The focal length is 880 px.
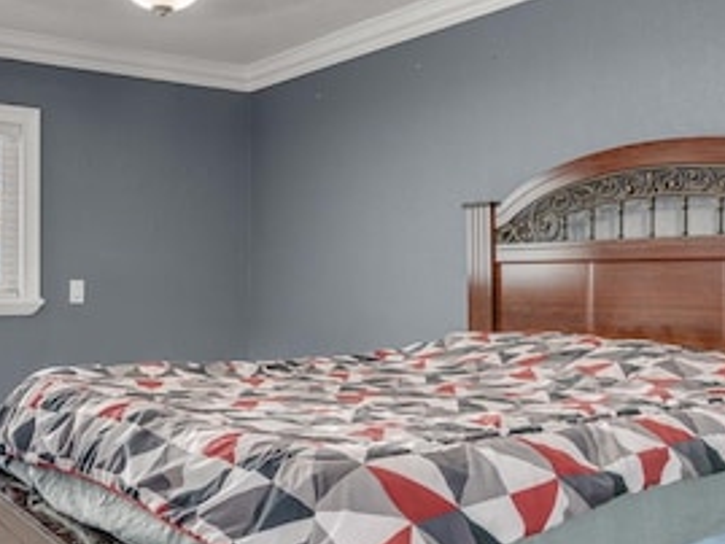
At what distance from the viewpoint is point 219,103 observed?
504 centimetres

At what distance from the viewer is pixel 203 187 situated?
496cm

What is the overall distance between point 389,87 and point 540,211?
115cm

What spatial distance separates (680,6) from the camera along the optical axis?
322 centimetres

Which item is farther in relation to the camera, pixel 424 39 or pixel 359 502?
pixel 424 39

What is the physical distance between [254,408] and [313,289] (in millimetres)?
2663

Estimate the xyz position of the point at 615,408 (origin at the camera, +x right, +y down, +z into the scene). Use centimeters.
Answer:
(56, 31, 212)

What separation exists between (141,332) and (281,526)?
3530 millimetres

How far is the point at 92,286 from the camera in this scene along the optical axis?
452cm

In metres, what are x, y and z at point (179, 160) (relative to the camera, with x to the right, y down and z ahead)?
(-1.04, -0.62, 4.85)

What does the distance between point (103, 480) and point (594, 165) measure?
2218mm

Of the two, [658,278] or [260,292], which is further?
[260,292]

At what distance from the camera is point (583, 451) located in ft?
5.61

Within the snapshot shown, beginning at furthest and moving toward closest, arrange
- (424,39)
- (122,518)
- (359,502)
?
(424,39)
(122,518)
(359,502)

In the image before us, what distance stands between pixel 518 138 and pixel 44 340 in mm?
2488

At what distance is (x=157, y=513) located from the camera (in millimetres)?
1520

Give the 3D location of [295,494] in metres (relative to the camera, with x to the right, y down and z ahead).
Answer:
(-0.11, 0.34, 1.36)

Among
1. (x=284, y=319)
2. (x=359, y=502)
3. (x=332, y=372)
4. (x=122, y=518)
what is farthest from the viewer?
(x=284, y=319)

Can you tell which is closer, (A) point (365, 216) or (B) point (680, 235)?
(B) point (680, 235)

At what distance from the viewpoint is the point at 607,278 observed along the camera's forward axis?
326cm

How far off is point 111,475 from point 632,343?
5.98ft

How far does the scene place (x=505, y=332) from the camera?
3545 millimetres

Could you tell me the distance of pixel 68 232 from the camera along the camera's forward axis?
4.42 metres
